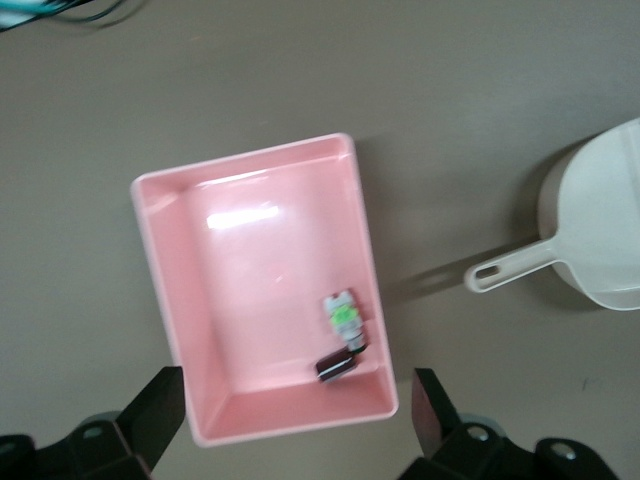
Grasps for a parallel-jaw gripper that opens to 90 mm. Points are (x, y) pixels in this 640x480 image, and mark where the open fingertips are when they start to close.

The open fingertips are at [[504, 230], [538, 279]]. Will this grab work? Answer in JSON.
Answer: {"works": true}

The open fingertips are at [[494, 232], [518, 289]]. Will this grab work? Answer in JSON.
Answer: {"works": true}

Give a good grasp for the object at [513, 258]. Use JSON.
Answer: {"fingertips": [[490, 236], [525, 284]]}

